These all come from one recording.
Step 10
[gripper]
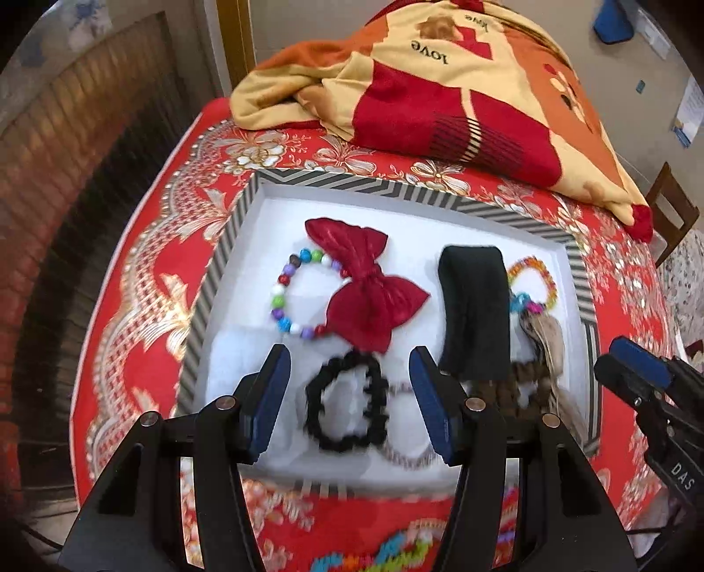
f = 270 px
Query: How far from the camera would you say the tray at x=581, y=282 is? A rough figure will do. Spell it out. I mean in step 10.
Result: Eight inches.
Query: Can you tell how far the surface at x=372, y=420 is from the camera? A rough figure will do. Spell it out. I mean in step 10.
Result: Six inches.
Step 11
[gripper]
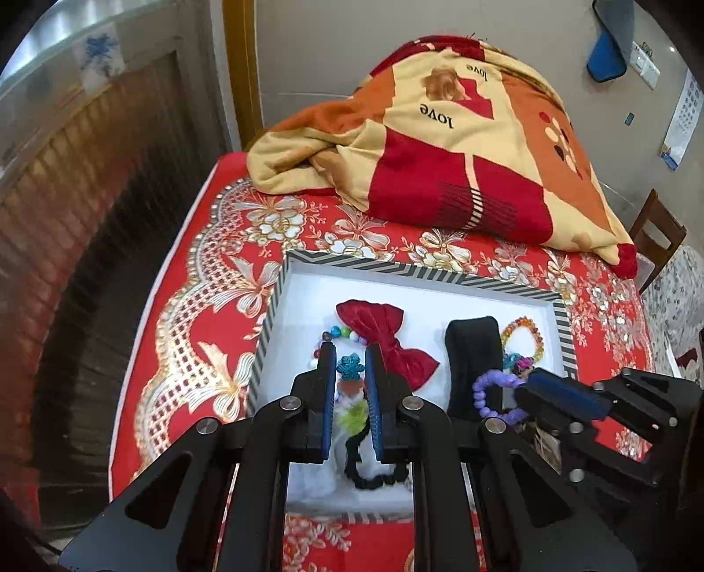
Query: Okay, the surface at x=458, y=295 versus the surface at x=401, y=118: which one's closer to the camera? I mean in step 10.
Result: The surface at x=458, y=295.
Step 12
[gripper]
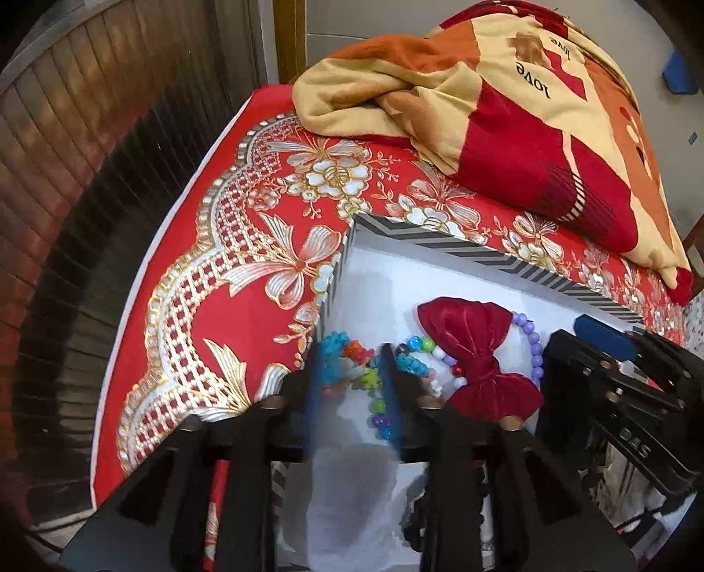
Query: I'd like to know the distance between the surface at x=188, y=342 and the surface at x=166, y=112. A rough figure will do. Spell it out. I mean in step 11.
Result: Fifteen inches.
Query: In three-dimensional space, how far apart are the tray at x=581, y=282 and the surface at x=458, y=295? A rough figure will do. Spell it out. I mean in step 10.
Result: Six inches.
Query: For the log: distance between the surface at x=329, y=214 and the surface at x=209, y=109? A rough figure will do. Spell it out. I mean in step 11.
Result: Sixteen inches.
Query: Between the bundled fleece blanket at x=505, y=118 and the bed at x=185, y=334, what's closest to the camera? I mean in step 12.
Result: The bed.
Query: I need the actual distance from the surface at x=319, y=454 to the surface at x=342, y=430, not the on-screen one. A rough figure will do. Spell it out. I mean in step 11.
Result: Six inches.
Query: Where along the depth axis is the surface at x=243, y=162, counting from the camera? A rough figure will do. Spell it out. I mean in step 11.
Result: Fourteen inches.
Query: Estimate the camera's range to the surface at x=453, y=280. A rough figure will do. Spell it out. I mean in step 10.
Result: Eight inches.
